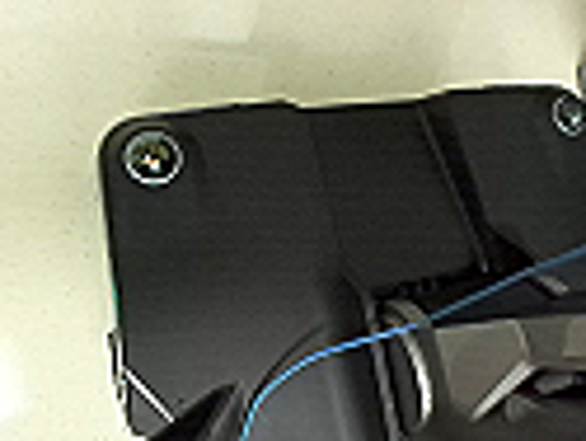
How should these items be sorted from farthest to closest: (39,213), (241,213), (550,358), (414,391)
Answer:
(39,213) → (241,213) → (414,391) → (550,358)

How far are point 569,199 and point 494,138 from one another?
0.125m

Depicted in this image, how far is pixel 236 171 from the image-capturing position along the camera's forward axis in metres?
0.443

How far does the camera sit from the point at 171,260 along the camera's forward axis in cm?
41.1

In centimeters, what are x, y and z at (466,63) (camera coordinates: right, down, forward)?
(37.5, -34.0, 90.8)

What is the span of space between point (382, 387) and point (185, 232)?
9.13 inches

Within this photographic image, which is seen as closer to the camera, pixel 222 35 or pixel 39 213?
pixel 39 213

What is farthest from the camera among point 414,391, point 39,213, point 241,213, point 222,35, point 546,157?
point 222,35

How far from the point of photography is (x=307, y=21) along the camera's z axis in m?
0.831

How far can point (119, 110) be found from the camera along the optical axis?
27.92 inches

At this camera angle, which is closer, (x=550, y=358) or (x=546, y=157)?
(x=550, y=358)

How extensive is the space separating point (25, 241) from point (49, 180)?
98mm

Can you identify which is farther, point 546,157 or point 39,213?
point 39,213

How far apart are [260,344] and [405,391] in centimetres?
13.6

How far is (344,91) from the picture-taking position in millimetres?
827

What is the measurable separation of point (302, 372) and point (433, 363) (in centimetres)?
12.1

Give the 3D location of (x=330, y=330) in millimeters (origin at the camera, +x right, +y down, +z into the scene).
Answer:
(36, 105, 405)

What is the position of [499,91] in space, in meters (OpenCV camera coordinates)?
(0.272, -0.170, 0.552)

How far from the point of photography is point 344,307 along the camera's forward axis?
41.3cm

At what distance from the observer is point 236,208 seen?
1.422 feet

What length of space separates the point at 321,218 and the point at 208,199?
0.382 ft

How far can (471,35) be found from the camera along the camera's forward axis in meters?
0.923

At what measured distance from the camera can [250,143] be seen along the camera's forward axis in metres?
0.454
